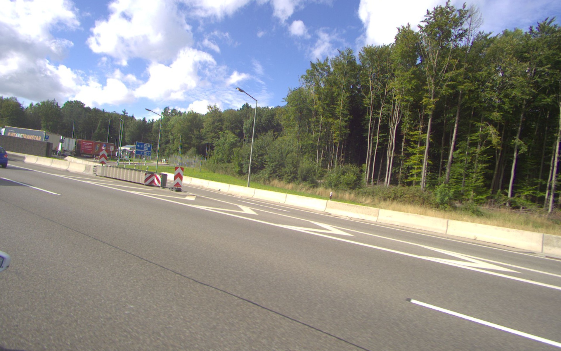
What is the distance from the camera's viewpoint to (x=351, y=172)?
35.0 meters

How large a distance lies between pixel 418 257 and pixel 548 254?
8.29m

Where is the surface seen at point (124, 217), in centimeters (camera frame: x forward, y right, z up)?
(783, -427, -90)

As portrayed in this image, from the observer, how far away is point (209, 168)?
173ft

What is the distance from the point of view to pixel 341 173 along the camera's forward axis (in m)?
37.0

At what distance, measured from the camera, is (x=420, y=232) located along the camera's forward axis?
14.3 metres

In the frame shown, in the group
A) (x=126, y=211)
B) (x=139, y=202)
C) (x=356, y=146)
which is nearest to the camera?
(x=126, y=211)

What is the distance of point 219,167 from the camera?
49.9 metres

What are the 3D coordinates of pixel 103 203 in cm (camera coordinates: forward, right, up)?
(999, -617, -66)

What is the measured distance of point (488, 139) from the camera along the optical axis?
46.0 metres

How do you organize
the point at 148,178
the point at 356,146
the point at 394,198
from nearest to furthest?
the point at 148,178, the point at 394,198, the point at 356,146

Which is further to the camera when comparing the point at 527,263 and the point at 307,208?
the point at 307,208

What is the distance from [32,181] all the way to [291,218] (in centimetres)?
1278

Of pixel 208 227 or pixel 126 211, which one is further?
pixel 126 211

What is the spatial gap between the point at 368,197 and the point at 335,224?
68.0 feet

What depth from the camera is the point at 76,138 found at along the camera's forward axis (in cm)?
6196

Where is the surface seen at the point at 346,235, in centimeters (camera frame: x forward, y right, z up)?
(980, 219, -172)

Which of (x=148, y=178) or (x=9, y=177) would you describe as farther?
(x=148, y=178)

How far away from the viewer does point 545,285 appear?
20.9 feet

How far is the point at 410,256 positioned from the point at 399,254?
260 millimetres

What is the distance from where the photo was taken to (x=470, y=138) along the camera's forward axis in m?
48.2

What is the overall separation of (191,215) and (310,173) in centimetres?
3227

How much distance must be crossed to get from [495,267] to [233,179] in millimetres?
37518
